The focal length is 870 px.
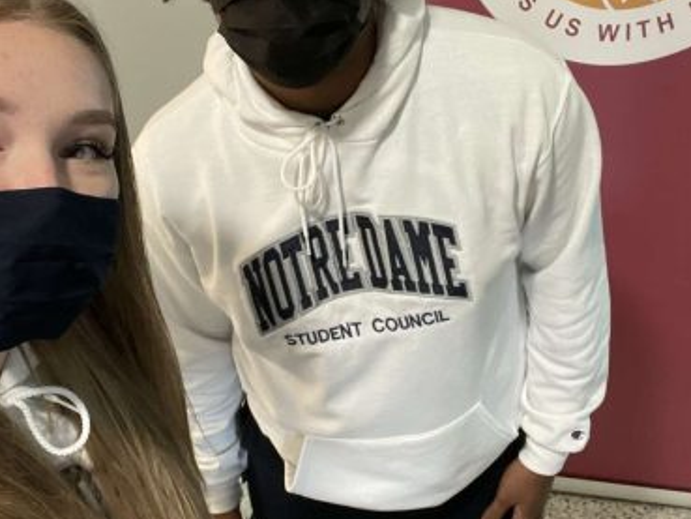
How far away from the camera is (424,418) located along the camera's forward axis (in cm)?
108

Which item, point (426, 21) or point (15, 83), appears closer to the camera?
point (15, 83)

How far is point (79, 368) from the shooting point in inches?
32.4

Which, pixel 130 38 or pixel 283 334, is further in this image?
pixel 130 38

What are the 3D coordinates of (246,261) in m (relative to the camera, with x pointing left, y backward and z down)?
(0.12, -1.03, 0.00)

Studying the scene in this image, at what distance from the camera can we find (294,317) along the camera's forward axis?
3.44 ft

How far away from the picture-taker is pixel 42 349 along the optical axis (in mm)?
808

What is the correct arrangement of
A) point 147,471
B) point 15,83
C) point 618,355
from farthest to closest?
point 618,355, point 147,471, point 15,83

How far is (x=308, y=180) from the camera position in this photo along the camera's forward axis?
0.98 m

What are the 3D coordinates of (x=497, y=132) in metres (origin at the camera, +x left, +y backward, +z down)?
(-0.17, -0.98, -0.14)

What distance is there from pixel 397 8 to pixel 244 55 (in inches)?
7.3

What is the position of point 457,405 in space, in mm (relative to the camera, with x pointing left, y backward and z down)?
(-140, -1096, 182)

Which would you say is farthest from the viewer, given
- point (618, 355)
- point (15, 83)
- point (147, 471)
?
point (618, 355)

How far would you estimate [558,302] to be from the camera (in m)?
1.11

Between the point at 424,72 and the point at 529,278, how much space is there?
32 centimetres

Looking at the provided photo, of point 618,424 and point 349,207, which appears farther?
point 618,424

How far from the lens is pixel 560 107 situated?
100cm

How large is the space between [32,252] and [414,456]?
585mm

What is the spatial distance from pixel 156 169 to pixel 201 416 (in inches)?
15.2

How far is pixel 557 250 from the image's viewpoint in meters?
1.08

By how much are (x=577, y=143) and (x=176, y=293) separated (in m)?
0.52

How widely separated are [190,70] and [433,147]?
1.34 metres

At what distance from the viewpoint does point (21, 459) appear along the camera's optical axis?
2.46 ft
